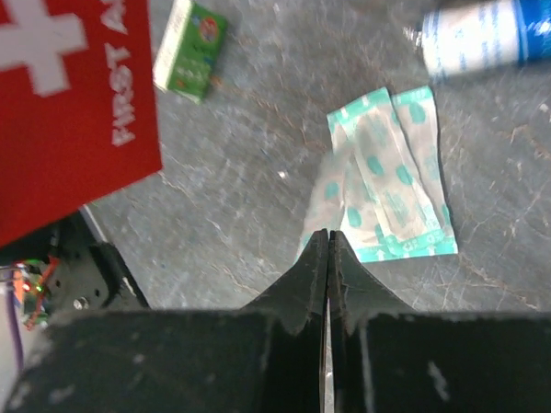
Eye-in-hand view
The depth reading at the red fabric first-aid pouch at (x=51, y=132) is 14.0 centimeters.
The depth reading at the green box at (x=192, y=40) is 25.2 centimeters.
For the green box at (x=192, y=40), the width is 3.5 centimeters.
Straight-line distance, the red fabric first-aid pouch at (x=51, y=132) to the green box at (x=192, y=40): 13.5 centimeters.
